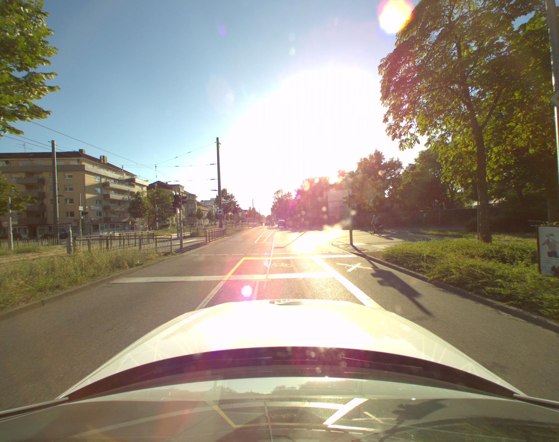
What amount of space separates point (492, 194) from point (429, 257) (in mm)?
35492

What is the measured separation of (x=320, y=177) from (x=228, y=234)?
5486 cm

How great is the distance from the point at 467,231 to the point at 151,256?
22361mm

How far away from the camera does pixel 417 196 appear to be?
32.2 m

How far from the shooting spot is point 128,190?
5650 cm

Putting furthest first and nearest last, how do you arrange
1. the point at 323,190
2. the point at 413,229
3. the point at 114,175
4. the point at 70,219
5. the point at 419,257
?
the point at 323,190
the point at 114,175
the point at 70,219
the point at 413,229
the point at 419,257

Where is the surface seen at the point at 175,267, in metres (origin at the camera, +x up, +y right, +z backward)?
(-1.62, -3.73, -7.20)

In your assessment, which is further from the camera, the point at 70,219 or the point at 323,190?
the point at 323,190

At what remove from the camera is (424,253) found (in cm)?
615

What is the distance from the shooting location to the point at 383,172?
51.9 metres

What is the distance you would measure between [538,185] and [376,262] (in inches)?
558

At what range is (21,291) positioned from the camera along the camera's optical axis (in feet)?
14.6

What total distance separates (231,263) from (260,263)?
1142 mm

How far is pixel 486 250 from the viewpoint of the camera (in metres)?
6.13

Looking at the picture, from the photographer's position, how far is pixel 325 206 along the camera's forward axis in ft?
225

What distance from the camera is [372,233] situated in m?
21.8

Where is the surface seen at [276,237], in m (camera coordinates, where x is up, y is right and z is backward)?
(-1.63, -0.65, -19.03)

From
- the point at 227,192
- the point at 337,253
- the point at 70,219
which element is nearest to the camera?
the point at 337,253

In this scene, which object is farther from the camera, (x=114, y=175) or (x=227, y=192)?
(x=114, y=175)

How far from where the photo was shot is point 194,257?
9.18 meters

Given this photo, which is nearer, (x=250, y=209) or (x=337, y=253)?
(x=337, y=253)

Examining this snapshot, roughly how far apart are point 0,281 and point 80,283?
7.45 ft

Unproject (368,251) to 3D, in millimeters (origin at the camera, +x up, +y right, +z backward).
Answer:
(-1469, 4052, -9931)
